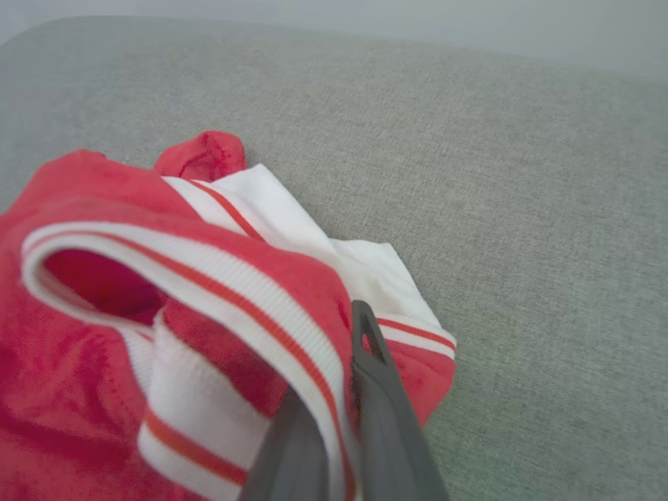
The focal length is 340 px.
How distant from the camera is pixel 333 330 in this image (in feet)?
0.251

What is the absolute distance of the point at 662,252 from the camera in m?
0.155

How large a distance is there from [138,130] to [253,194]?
159 millimetres

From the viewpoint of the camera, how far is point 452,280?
16.3 centimetres

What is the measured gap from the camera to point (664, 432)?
0.124 meters

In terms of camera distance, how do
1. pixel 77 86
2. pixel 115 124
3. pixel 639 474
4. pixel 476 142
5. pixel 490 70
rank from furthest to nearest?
pixel 77 86, pixel 115 124, pixel 490 70, pixel 476 142, pixel 639 474

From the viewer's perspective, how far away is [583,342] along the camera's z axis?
0.466 feet

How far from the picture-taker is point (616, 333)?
142 millimetres

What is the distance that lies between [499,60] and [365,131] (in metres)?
0.119

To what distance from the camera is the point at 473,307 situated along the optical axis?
156 mm

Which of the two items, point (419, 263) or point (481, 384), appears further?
point (419, 263)

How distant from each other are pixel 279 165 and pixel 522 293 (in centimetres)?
15.2

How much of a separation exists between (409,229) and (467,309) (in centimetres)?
4.9

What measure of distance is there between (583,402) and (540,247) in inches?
2.75

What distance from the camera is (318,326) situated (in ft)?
0.242

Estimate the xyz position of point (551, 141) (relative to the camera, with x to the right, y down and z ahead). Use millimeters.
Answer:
(127, -63, 196)

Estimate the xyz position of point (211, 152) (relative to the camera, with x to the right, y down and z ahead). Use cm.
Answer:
(-6.8, -5.4, 19.2)

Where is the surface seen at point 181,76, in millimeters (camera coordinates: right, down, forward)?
(-126, -144, 285)

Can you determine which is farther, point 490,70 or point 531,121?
point 490,70

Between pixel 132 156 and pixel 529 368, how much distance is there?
10.68 inches

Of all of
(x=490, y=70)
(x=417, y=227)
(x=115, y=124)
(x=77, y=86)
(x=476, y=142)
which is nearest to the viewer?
(x=417, y=227)

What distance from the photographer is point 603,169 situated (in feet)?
0.596

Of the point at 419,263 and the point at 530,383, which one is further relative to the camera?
the point at 419,263
